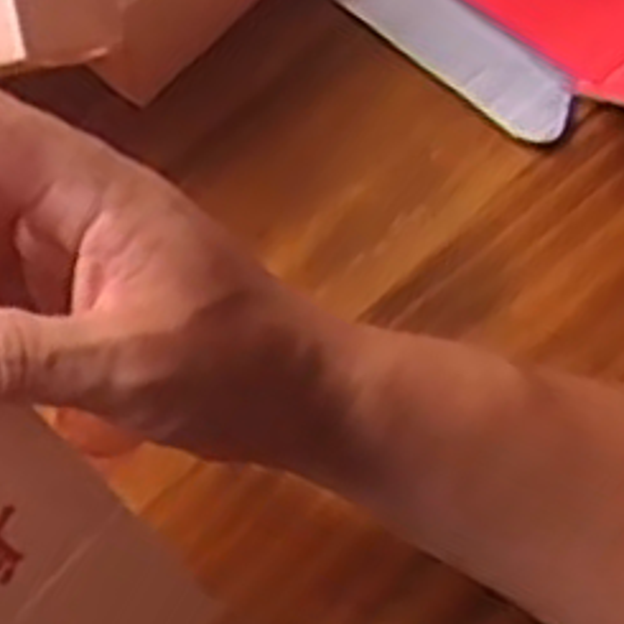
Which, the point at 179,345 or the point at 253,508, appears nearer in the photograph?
the point at 179,345

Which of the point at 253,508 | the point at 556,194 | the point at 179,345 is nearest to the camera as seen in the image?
the point at 179,345

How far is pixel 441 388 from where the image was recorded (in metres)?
0.407

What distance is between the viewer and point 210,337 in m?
0.373

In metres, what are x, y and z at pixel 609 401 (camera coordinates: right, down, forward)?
(0.082, 0.025, 0.419)

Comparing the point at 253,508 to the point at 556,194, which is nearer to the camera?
the point at 253,508

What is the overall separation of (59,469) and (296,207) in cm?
17.7

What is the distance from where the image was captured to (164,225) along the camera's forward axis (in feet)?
1.269

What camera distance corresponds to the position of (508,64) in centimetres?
56.1

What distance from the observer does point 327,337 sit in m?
0.401

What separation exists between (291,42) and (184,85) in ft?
0.145

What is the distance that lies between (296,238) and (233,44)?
89 millimetres

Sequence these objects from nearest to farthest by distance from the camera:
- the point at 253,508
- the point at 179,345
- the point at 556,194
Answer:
the point at 179,345
the point at 253,508
the point at 556,194

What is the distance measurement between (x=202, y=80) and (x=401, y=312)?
0.123m

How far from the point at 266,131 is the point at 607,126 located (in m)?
0.122

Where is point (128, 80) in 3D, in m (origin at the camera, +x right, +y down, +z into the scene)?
(-0.067, -0.084, 0.543)

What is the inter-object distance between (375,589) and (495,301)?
0.371ft

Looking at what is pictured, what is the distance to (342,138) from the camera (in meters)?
0.549

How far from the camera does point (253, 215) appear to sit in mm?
540

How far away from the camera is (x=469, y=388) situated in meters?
0.409

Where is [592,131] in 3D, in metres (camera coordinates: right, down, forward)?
(0.099, -0.064, 0.546)

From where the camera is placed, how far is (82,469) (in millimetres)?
399
